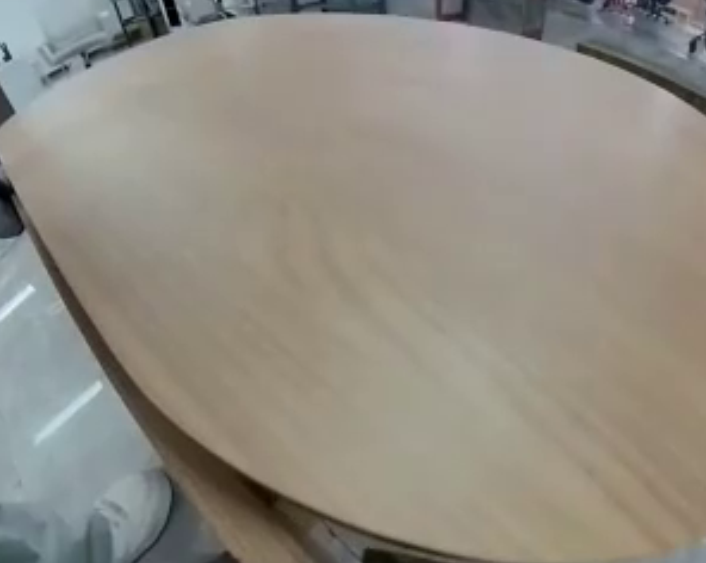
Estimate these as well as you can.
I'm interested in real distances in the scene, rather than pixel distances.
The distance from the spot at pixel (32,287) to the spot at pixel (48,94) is 60 cm.
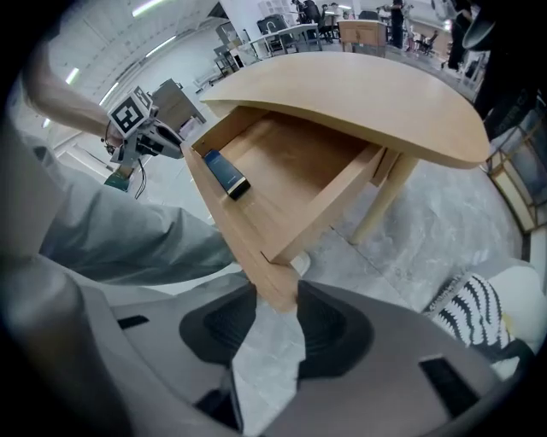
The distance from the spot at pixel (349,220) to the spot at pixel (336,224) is 6 cm.
